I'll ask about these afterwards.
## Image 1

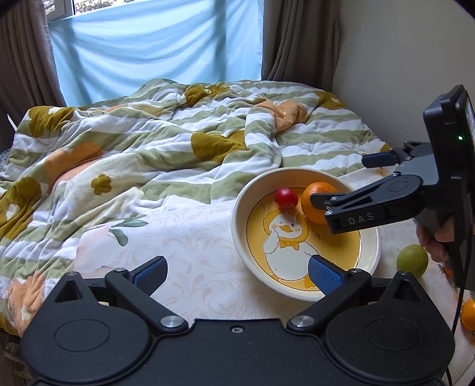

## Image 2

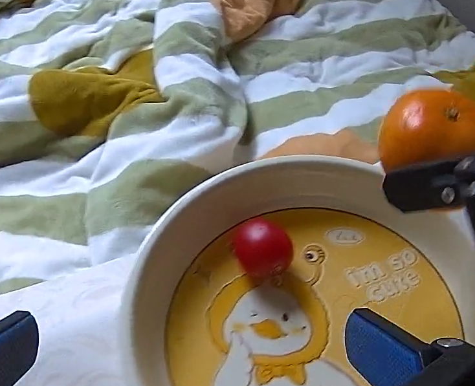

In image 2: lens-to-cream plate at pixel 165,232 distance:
0.241 meters
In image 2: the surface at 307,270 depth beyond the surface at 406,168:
0.091 meters
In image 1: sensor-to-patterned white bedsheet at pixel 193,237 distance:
0.284 meters
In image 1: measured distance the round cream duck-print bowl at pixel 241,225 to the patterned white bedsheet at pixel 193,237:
0.066 meters
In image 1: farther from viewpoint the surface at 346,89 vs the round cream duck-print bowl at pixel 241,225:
The surface at 346,89
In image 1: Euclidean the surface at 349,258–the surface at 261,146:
0.421 meters
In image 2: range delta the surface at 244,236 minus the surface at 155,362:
0.038 meters
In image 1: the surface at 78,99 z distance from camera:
1.034 meters
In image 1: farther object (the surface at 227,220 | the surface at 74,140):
The surface at 74,140
